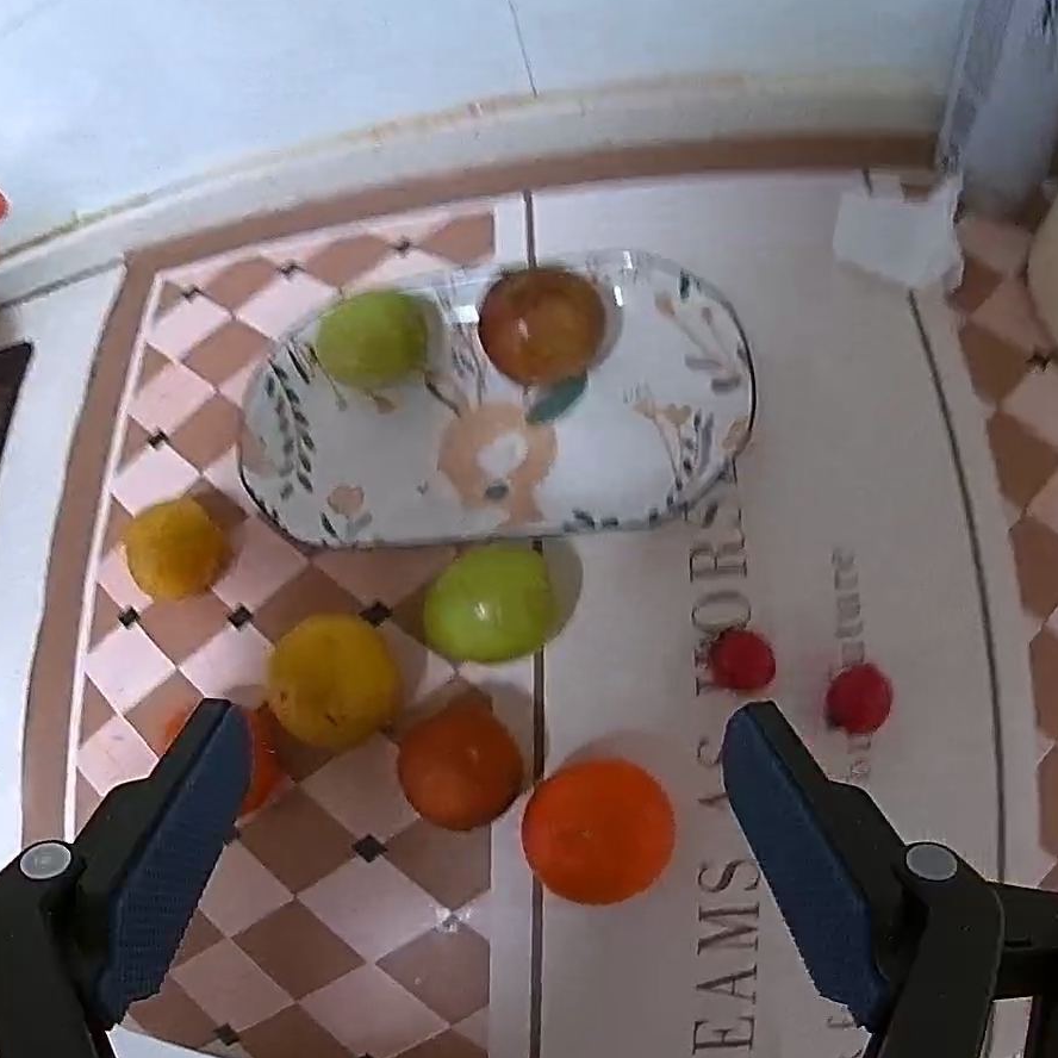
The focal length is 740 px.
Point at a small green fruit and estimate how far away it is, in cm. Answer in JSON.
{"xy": [373, 337], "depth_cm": 36.9}
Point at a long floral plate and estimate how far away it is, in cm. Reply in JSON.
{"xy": [453, 455], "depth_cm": 38.6}
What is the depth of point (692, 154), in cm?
43.1
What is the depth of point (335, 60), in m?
0.387
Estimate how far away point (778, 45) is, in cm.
36.3
